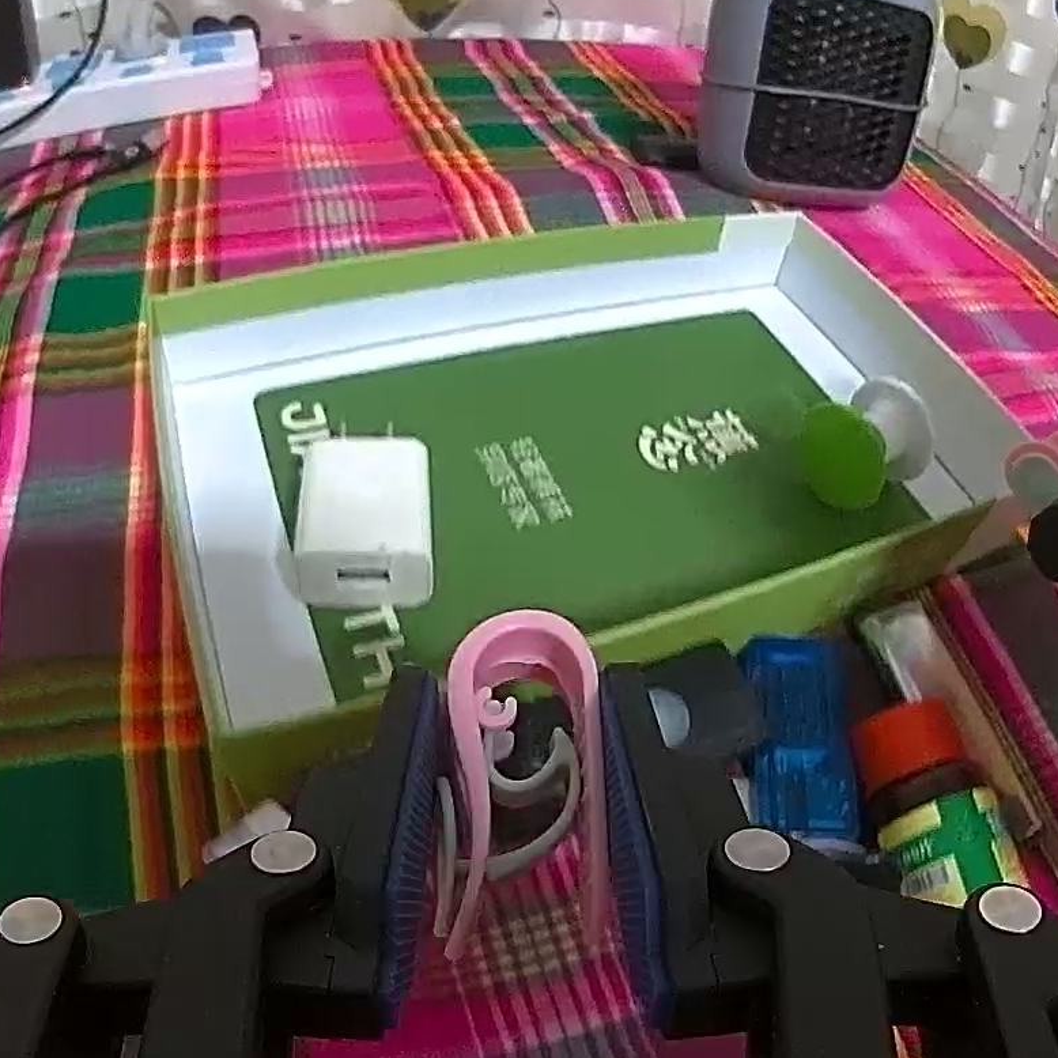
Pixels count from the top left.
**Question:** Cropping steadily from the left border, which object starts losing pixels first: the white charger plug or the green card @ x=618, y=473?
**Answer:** the white charger plug

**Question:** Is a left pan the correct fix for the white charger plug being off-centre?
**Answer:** yes

